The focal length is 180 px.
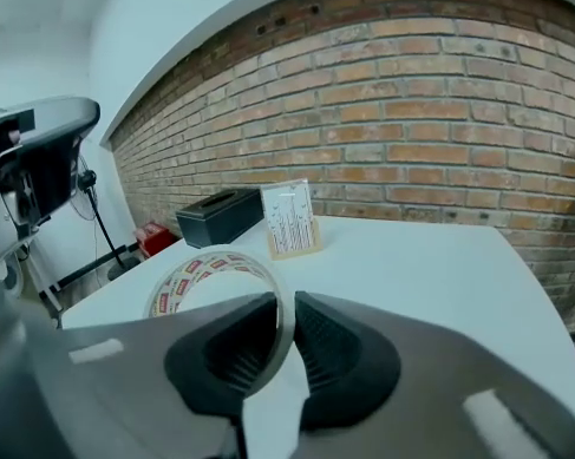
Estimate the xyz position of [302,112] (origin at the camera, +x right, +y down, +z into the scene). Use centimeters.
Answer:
(5.1, -37.2, 49.3)

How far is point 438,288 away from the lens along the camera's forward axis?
8.88 inches

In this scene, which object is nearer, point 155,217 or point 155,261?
point 155,261

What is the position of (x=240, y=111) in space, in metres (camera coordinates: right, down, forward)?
(-0.187, -0.457, 0.588)

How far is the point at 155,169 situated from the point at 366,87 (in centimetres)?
143.3

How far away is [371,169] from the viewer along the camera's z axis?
1.590 ft

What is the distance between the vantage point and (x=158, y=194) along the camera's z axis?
4.045 ft

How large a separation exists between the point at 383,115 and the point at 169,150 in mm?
1156

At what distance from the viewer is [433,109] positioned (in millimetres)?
328

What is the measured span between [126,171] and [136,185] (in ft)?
0.917

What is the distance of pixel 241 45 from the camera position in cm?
44.3

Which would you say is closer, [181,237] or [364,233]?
[364,233]

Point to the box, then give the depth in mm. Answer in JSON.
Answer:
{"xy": [219, 216], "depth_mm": 383}

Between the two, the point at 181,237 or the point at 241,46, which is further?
the point at 181,237

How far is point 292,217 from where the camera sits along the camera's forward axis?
0.344 meters

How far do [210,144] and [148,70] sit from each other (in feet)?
1.772

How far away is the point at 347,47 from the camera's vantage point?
0.336 m

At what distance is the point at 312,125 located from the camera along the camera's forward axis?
0.502 metres
